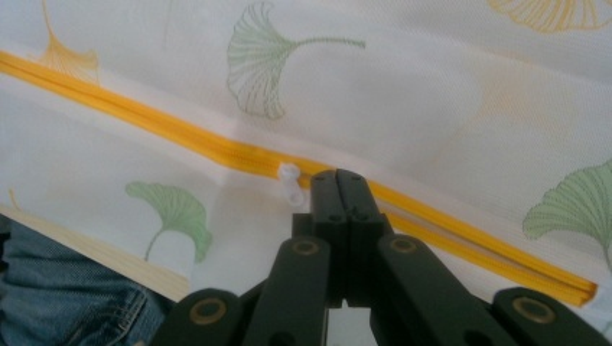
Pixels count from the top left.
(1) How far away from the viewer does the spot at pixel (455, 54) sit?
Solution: About 12.8 centimeters.
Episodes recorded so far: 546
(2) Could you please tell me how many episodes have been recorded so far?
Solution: 546 episodes
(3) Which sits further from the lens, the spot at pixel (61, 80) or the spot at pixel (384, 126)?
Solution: The spot at pixel (61, 80).
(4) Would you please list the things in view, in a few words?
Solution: Black gripper, leaf-print fabric, yellow-orange zipper, white zipper pull, blue denim
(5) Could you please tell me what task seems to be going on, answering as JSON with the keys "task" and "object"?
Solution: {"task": "apparently opening or closing a zipper", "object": "white fabric item with a leaf print"}
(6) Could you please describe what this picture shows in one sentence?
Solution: A black gripper is positioned over a white fabric item with a leaf print, close to the white pull of a yellow-orange zipper, with some blue denim visible at the lower left.
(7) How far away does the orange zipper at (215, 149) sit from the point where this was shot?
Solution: About 15.7 centimeters.
